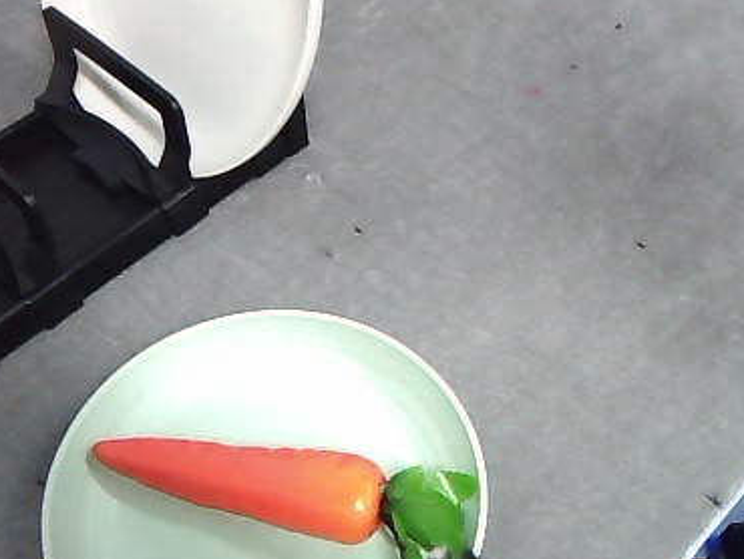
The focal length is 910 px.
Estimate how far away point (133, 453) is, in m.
0.425
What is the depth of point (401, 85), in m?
0.570
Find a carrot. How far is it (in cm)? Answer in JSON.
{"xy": [306, 491], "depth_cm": 40.6}
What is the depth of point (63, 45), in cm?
50.3
